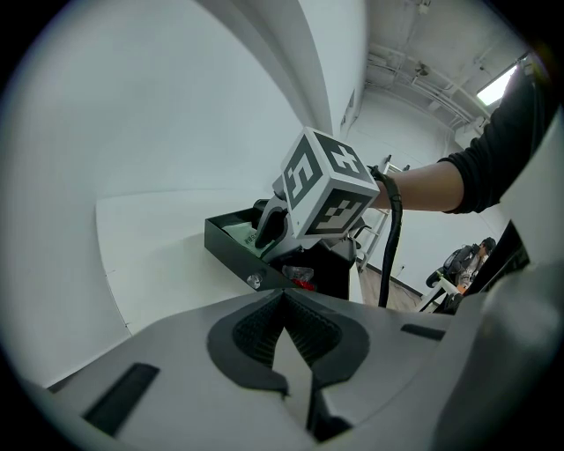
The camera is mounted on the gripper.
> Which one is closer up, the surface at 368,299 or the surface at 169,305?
the surface at 169,305
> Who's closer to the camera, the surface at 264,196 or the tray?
the tray
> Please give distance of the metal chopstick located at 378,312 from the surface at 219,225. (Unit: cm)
not in frame
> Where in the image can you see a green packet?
240,233
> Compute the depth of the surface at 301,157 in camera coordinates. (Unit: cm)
10.7 cm
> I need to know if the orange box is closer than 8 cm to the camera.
no orange box in this image
